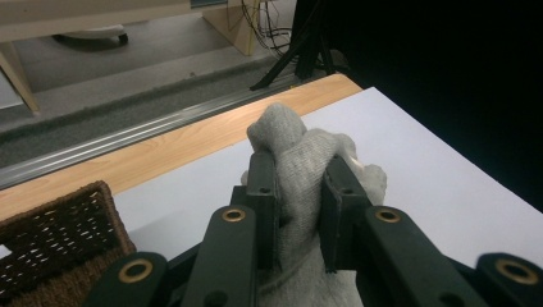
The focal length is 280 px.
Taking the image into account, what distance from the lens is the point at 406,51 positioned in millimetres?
1217

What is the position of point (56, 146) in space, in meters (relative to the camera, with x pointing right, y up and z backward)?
(-0.926, 0.032, -1.190)

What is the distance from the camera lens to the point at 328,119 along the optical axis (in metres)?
0.58

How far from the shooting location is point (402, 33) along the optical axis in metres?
1.20

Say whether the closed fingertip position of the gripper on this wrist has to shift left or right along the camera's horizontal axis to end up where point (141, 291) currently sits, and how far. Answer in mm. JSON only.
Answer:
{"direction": "left", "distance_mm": 34}

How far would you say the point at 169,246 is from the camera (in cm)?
36.7

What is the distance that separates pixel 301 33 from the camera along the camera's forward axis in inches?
59.53

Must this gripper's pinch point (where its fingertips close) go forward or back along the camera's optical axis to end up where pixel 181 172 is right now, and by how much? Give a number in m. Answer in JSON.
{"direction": "forward", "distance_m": 0.331}

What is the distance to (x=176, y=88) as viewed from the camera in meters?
1.52

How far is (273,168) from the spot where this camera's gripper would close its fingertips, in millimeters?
21

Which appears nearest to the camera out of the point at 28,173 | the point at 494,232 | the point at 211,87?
the point at 494,232

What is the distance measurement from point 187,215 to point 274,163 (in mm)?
333

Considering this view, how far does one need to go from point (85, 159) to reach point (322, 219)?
134.0cm

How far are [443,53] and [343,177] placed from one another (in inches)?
49.18

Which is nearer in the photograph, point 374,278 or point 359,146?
point 374,278

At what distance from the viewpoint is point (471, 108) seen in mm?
1055

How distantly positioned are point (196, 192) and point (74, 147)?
107.3 centimetres

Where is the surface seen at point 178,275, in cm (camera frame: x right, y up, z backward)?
(-2.2, -2.9, -6.5)

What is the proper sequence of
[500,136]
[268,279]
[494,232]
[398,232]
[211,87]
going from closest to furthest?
[398,232] < [268,279] < [494,232] < [500,136] < [211,87]

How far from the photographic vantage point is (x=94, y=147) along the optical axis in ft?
3.97

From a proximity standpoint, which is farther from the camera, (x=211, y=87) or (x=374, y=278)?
(x=211, y=87)

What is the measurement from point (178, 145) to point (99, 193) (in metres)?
0.23

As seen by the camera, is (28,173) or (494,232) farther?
(28,173)

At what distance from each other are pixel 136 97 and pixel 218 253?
1576 mm

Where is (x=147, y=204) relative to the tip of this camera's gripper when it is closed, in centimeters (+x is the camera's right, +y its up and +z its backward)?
(-18.8, -6.5, -28.8)

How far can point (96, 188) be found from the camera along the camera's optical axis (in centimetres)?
27.8

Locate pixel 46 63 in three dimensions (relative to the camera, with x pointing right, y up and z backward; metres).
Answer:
(-1.225, 0.494, -1.503)
